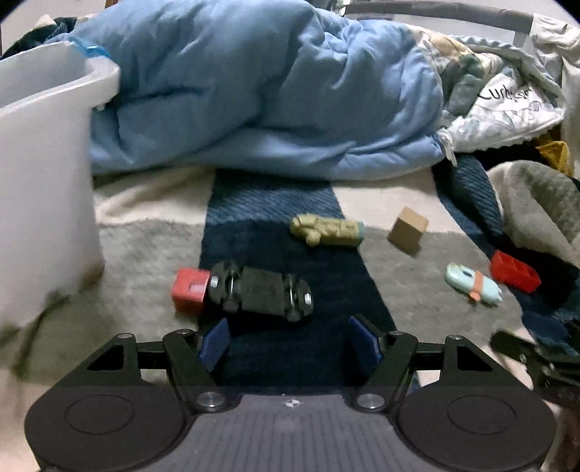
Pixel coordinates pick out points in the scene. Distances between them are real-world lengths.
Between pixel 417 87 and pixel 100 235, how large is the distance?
392 mm

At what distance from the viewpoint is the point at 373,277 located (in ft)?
0.691

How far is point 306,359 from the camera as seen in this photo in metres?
0.146

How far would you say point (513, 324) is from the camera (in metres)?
0.188

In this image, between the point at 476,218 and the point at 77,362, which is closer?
the point at 77,362

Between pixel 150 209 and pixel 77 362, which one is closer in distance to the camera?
pixel 77 362

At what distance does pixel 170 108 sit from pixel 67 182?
0.142m

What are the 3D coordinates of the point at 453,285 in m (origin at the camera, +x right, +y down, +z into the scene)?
(0.150, 0.024, 0.216)

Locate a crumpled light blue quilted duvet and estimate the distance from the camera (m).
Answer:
(254, 91), 0.216 m

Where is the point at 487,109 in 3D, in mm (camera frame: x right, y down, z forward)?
(305, -231, 286)

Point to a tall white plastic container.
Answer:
(44, 174)

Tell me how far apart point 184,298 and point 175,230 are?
0.083 meters

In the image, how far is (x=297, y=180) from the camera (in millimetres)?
293

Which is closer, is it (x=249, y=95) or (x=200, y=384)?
(x=200, y=384)

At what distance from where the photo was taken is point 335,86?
0.242 metres

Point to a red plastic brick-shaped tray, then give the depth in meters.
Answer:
(515,271), 0.220 meters

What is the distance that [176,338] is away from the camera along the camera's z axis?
92 millimetres

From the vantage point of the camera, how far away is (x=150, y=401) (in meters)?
0.054

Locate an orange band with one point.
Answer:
(478, 283)

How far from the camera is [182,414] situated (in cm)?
5.2

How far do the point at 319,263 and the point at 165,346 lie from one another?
0.142 m

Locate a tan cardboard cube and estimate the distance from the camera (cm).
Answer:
[408, 230], 23.6 cm
